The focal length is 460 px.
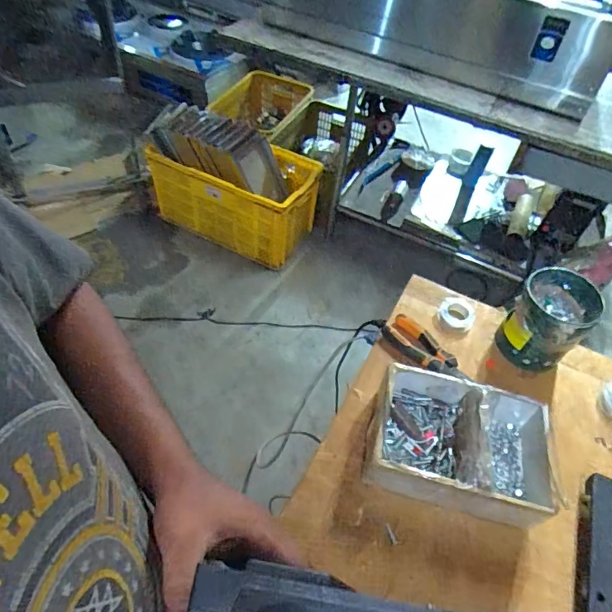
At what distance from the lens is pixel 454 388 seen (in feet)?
2.09

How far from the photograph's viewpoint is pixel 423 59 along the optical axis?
1.52m

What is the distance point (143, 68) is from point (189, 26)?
1.225 ft

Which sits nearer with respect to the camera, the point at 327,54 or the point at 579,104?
the point at 579,104

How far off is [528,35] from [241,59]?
1387 millimetres

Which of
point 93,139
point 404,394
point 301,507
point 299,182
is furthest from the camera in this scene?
point 93,139

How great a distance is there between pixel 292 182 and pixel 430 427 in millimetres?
1411

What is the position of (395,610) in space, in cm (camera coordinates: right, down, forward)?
(5.2, 17.6, 26.8)

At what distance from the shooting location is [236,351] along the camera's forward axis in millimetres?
1642

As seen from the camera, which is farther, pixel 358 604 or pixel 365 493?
pixel 365 493

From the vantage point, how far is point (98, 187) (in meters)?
2.08

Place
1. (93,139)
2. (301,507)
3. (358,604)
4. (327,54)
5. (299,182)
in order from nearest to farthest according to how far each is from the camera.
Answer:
(358,604), (301,507), (327,54), (299,182), (93,139)

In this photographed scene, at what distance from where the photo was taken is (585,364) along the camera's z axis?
30.26 inches

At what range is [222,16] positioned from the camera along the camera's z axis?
2.43m

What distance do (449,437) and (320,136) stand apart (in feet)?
5.86

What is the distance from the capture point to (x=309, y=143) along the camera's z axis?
209.8 cm

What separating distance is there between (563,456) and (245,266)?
1.42 metres

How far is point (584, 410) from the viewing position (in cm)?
70.6

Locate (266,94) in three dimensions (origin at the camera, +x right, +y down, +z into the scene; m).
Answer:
(-0.187, -1.008, 2.210)

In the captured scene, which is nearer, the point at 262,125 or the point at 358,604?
the point at 358,604

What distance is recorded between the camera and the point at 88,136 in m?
2.04

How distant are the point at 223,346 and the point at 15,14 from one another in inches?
53.38

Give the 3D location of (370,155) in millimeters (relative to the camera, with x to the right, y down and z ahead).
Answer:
(286, -661, 2038)
